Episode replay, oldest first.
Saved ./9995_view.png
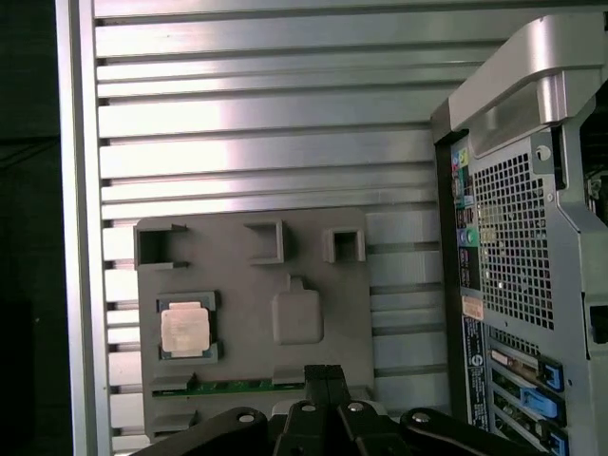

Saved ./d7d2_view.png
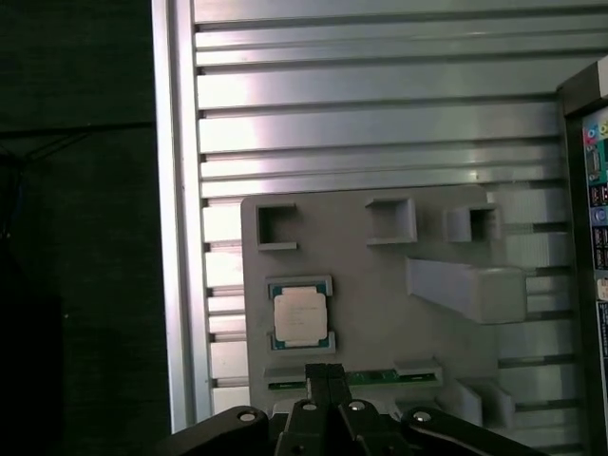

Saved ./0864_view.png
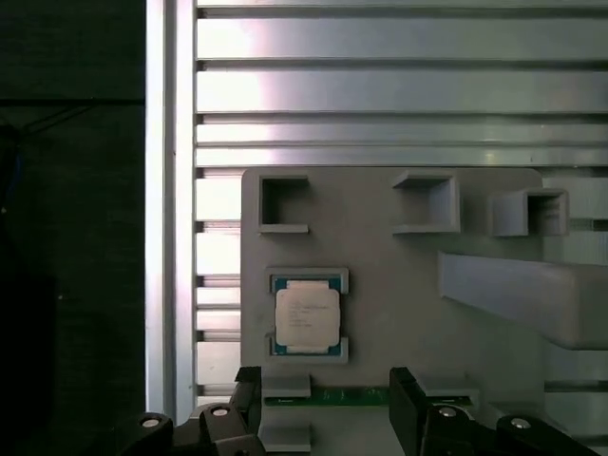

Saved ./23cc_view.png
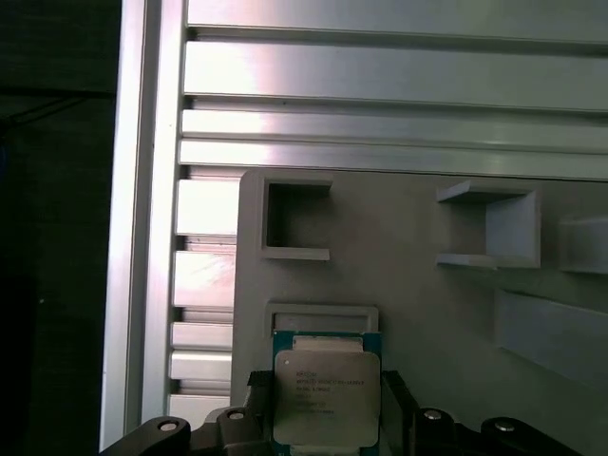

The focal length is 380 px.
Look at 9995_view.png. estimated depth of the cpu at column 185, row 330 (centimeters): 33.8
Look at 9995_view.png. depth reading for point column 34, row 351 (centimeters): 116.0
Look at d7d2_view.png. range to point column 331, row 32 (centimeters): 34.2
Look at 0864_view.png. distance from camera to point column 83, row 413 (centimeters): 108.9
